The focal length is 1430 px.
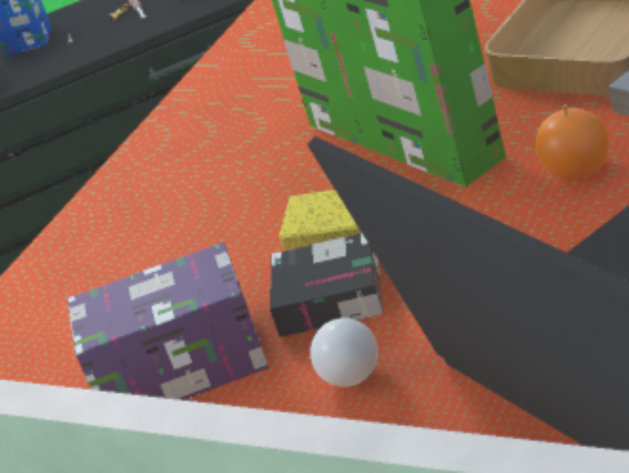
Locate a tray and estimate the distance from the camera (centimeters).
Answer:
(584,31), 138.7 centimeters

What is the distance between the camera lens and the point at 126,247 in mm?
1290

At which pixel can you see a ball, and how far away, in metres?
[344, 352], 1.026 metres

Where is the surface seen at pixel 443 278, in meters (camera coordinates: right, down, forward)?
(0.081, 0.027, 0.903)

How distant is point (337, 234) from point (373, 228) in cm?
25.0

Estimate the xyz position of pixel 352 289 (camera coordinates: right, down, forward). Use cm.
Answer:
(2.9, 4.1, 110.1)

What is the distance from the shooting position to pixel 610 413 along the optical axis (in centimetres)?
85.6

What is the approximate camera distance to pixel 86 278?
1.267 meters

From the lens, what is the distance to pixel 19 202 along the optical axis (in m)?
2.445

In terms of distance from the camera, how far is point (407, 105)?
122.3 cm

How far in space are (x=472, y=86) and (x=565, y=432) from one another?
0.351 m

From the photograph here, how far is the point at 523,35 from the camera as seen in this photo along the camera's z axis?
1.406m

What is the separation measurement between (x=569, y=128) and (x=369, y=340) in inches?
10.41

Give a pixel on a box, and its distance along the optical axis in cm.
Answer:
[168, 329], 105.9 cm

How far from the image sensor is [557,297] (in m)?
0.779

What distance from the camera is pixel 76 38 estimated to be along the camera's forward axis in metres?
2.484
